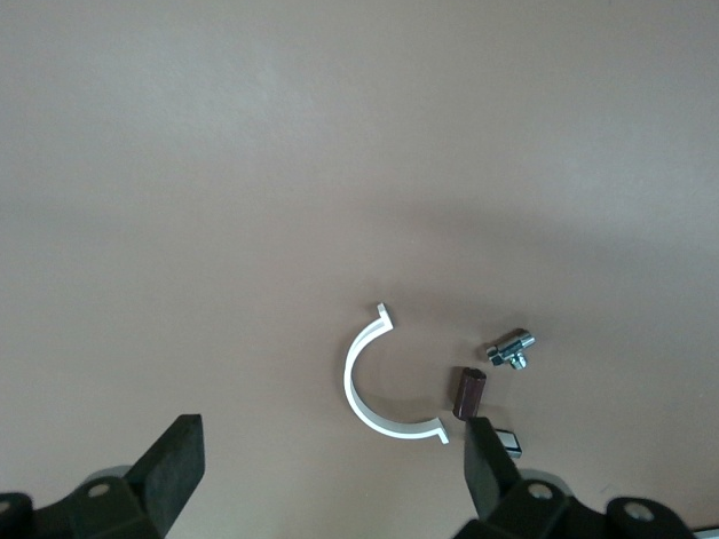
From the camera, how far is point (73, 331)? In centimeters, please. 55.8cm
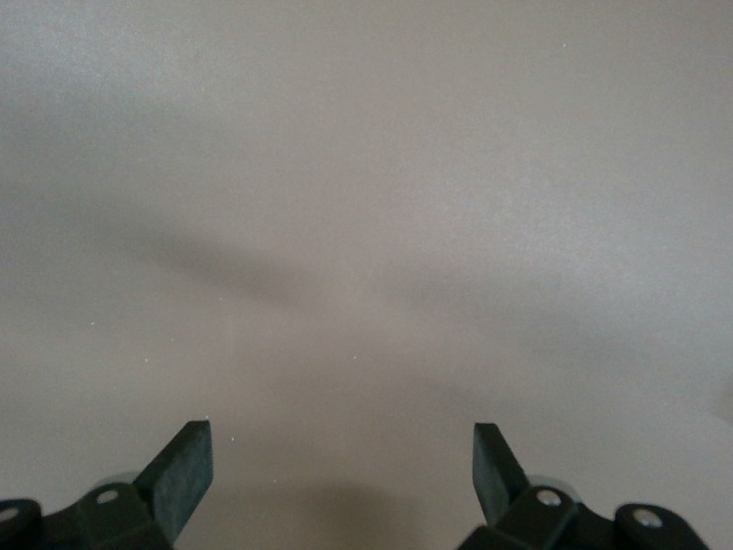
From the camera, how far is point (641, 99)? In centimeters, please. 29.8cm
